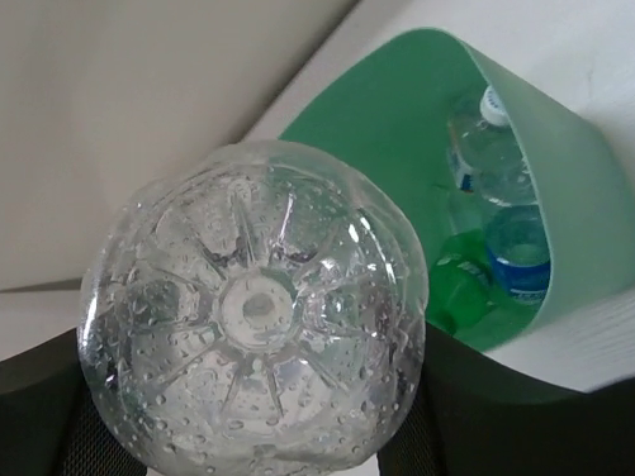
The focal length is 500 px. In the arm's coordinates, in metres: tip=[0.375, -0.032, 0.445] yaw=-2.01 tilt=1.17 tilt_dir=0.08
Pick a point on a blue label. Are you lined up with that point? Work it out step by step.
Blue label: pixel (524, 282)
Where the gripper would land, going straight down: (619, 266)
Error right in the image: about -0.073 m
Error up in the image: about -0.017 m
Image right, in the arm's axes = (cos(yaw), sin(yaw)) = (cos(-2.01), sin(-2.01)) = (-0.425, -0.905)
Image up, in the arm's axes = (-sin(yaw), cos(yaw)) = (0.905, -0.425)
Move = error right * image right + error up * image up = -0.073 * (-0.425, -0.905) + (-0.017) * (0.905, -0.425) = (0.016, 0.073) m
Target = tip + move = (0.375, -0.032) + (0.016, 0.073) = (0.391, 0.041) m
Distance to move = sqrt(0.016^2 + 0.073^2) = 0.075 m
Lined up (within 0.02 m)? 0.075 >= 0.02, so no
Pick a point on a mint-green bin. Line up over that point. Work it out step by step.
Mint-green bin: pixel (380, 118)
Where the gripper would land, going straight down: (619, 266)
Error right in the image: about -0.137 m
Error up in the image: about 0.119 m
Image right, in the arm's axes = (cos(yaw), sin(yaw)) = (cos(-2.01), sin(-2.01)) = (-0.425, -0.905)
Image up, in the arm's axes = (-sin(yaw), cos(yaw)) = (0.905, -0.425)
Move = error right * image right + error up * image up = -0.137 * (-0.425, -0.905) + 0.119 * (0.905, -0.425) = (0.166, 0.073) m
Target = tip + move = (0.375, -0.032) + (0.166, 0.073) = (0.541, 0.041) m
Distance to move = sqrt(0.166^2 + 0.073^2) = 0.181 m
Lined up before the move (within 0.02 m)? 0.181 >= 0.02, so no
